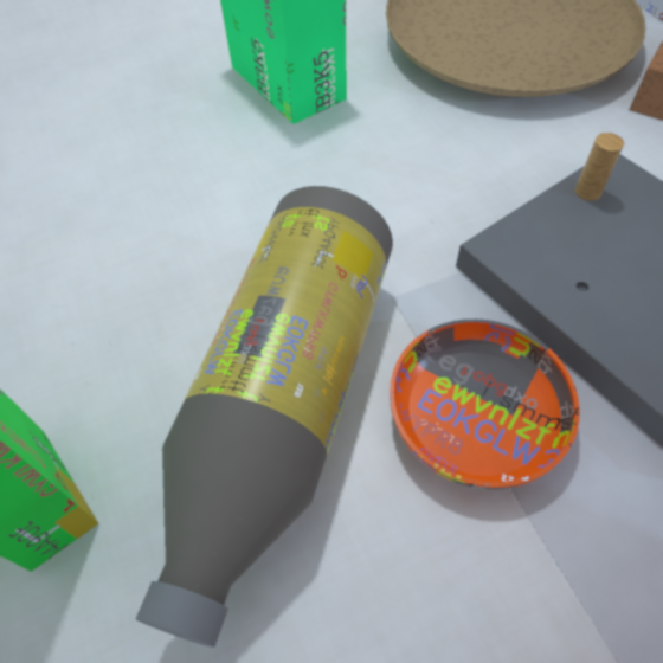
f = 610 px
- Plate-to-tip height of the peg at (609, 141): 36 mm
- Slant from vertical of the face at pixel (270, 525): 20°
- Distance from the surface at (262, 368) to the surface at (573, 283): 174 mm
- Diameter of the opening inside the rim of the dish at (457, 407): 82 mm
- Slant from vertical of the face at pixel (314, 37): 0°
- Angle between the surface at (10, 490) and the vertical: 0°
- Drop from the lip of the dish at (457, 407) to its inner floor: 15 mm
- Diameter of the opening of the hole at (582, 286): 6 mm
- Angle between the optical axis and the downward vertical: 34°
